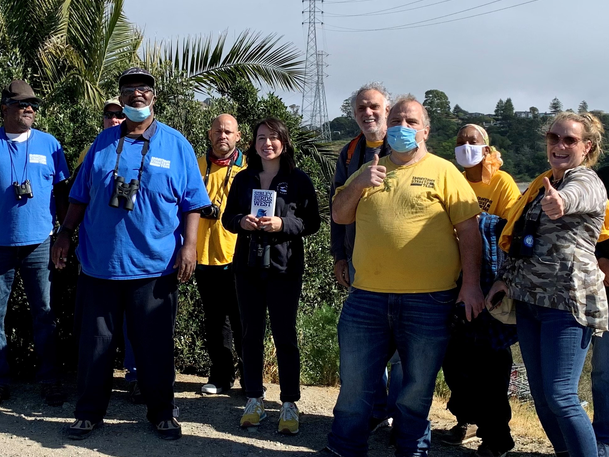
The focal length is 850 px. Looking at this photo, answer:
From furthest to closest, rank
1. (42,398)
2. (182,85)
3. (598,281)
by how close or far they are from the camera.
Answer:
(182,85), (42,398), (598,281)

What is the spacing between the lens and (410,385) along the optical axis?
4.55 m

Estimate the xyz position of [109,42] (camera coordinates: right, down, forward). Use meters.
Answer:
(-2.32, -2.22, 10.06)

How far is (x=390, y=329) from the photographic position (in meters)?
4.53

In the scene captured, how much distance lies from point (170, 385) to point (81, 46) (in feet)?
19.3

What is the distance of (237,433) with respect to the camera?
530cm

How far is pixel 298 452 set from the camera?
500 centimetres

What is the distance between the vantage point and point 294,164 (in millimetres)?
5399

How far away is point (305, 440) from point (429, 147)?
75.9 inches

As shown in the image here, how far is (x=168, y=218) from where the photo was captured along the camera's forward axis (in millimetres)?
5051

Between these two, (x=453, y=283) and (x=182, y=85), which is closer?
(x=453, y=283)

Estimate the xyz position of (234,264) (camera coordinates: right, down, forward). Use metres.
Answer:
(-0.44, 0.23, 5.31)

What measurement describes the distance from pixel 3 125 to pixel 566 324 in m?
3.89

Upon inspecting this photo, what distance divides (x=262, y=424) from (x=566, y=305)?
2284 mm

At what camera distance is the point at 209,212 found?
5.25m

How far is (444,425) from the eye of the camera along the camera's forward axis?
18.9 feet

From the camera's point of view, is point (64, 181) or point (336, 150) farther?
point (336, 150)

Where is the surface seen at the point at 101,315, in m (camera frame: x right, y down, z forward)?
(-1.23, 0.52, 5.06)

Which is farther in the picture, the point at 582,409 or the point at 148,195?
the point at 148,195

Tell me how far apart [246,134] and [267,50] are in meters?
3.14

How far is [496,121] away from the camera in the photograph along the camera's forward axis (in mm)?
35439

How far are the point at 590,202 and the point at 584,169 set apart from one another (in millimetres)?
201

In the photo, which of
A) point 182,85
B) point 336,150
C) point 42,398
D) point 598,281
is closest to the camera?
point 598,281
